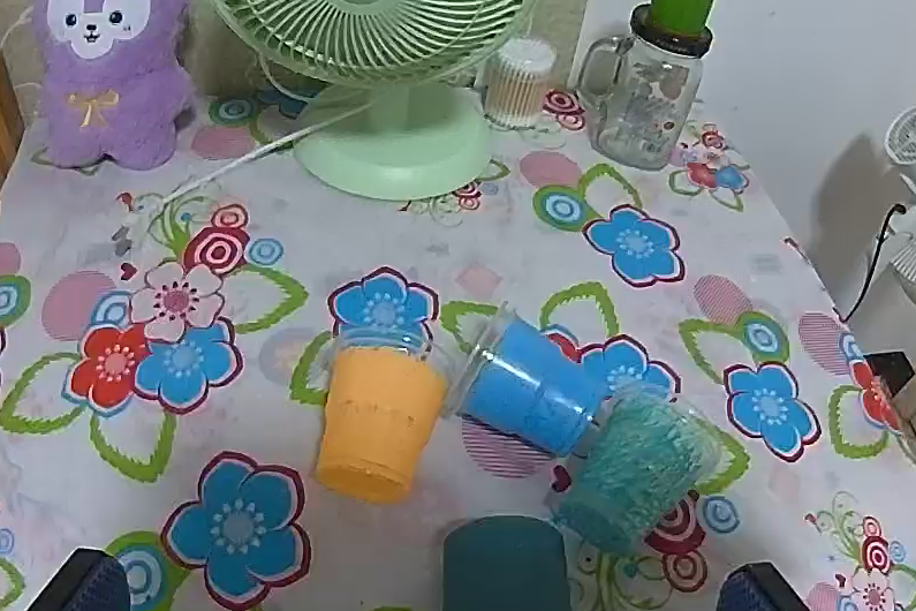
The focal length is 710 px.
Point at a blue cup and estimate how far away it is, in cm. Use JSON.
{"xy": [525, 387], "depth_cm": 39.8}
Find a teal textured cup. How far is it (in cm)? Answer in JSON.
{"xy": [630, 466], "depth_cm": 37.0}
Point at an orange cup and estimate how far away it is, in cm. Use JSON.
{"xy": [378, 423], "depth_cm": 37.7}
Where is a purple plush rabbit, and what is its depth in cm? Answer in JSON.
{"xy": [112, 38], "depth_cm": 48.4}
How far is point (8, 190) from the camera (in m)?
0.544
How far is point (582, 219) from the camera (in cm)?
57.1
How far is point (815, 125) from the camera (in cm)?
79.0
